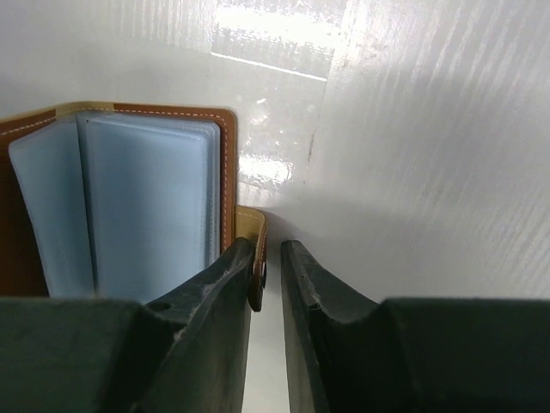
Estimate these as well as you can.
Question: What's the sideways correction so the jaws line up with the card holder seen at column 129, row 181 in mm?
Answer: Left by 62 mm.

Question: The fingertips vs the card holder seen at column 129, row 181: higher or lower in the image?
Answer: Lower.

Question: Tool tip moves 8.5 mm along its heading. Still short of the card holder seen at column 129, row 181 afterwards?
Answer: Yep.

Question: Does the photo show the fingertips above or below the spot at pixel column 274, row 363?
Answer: Above.

